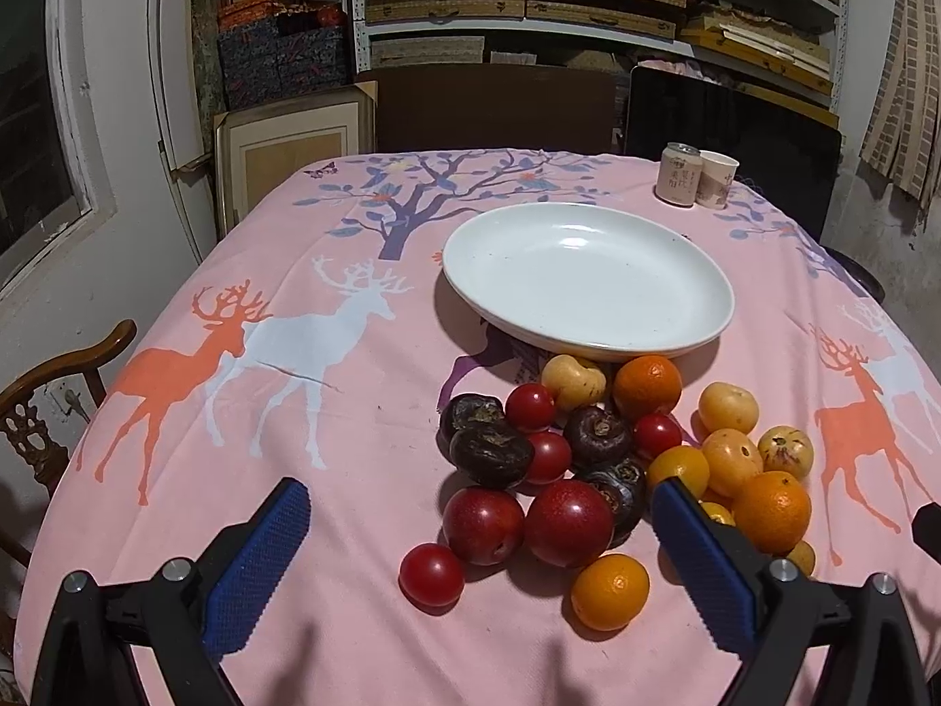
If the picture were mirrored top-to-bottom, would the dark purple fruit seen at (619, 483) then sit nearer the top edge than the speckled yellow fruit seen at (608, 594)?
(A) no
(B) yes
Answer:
(A)
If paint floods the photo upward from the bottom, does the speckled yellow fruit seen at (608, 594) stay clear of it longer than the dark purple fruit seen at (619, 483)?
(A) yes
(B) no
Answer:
(B)
